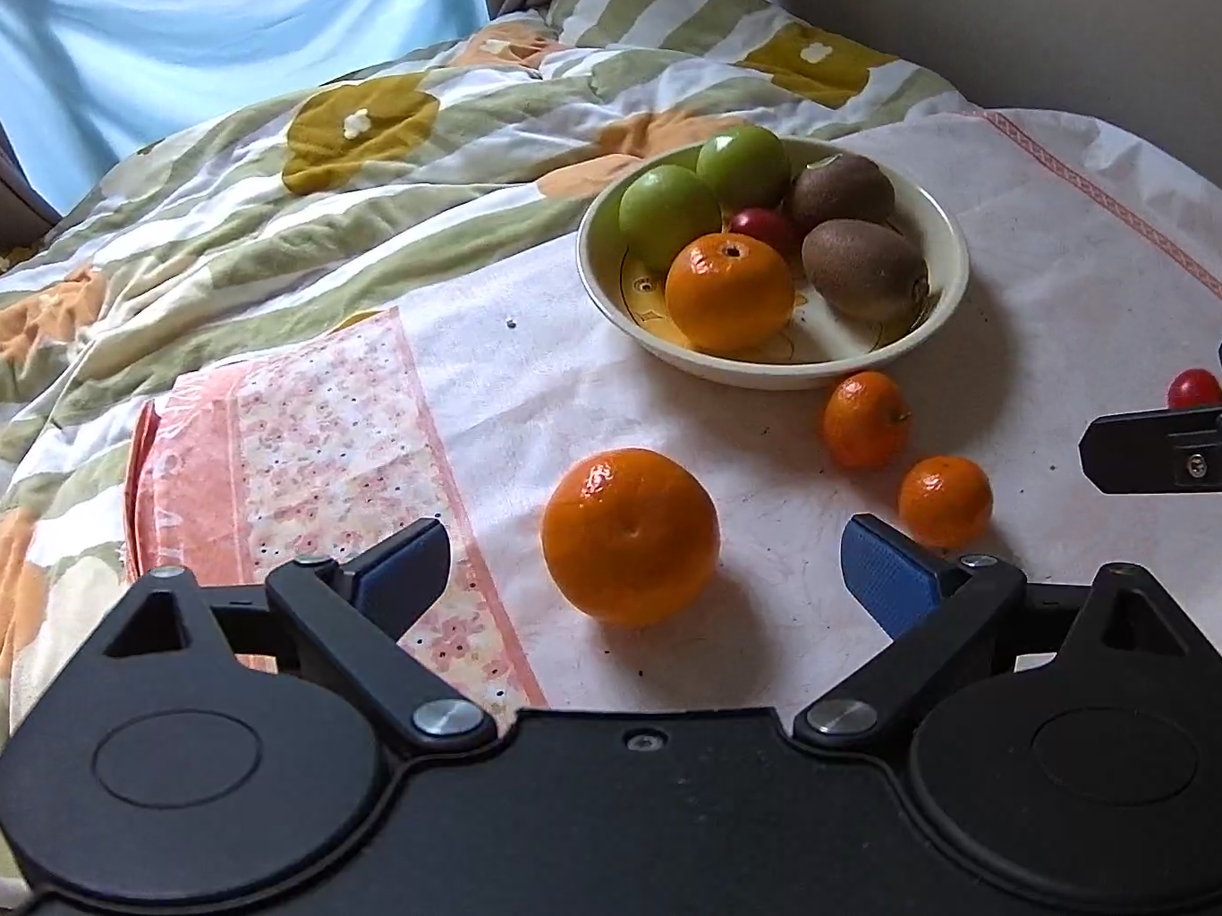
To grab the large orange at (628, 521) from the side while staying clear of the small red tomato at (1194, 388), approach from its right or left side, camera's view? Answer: left
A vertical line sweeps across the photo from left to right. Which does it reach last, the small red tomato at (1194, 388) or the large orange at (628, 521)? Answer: the small red tomato
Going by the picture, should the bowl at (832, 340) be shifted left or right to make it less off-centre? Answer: left
